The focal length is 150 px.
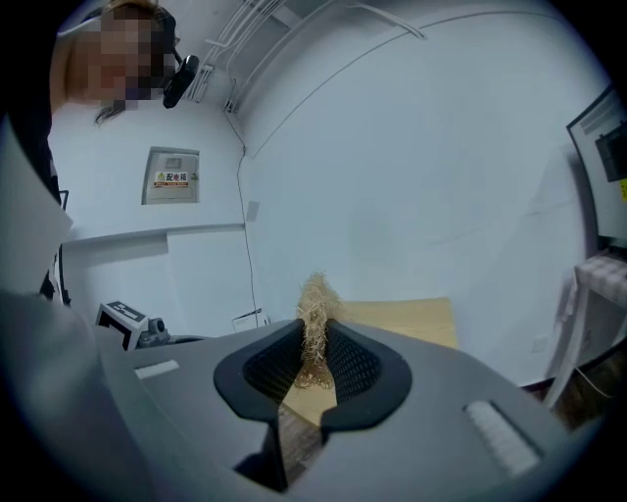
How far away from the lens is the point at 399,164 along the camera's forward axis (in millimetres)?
555

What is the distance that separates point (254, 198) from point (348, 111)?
1.070m

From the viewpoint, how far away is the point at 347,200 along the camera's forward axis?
74.8 cm

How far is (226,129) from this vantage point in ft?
4.251

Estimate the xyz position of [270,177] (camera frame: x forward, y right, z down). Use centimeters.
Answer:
(114.5, -38.0, -58.2)

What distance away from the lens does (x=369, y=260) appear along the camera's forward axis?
71.2cm

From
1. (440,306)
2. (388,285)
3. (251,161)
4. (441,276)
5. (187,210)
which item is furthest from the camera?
(251,161)

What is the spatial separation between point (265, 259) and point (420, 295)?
1205mm

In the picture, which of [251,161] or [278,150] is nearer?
[278,150]

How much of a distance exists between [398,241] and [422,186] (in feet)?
0.852

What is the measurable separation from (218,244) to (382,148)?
1342mm

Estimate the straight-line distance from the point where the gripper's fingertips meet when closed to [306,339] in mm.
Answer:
17

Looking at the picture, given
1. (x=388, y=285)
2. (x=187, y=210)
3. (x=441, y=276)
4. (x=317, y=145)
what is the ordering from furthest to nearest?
(x=187, y=210) > (x=317, y=145) > (x=388, y=285) > (x=441, y=276)

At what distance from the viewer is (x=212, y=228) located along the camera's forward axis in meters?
1.112

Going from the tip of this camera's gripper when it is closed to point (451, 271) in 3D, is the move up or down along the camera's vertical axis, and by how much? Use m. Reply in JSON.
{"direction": "down", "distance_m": 0.045}

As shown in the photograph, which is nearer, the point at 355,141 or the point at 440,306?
the point at 440,306

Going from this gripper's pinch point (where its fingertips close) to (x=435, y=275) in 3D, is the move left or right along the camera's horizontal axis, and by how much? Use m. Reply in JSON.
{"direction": "right", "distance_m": 0.511}

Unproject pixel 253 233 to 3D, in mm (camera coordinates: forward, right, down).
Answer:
(1392, -623, -133)

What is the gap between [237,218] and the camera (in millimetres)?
1265

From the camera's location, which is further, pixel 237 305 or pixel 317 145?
pixel 237 305

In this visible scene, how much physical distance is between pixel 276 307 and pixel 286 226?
0.767 metres

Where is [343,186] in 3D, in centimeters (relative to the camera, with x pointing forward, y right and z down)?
(75.1, 14.6, -32.4)

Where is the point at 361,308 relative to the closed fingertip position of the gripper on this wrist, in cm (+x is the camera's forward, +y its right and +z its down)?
(57.3, 22.8, 24.8)

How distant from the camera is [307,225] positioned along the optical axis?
95.0 centimetres

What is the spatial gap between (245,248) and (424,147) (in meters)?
1.437

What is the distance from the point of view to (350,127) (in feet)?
2.178

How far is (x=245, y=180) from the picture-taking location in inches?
51.75
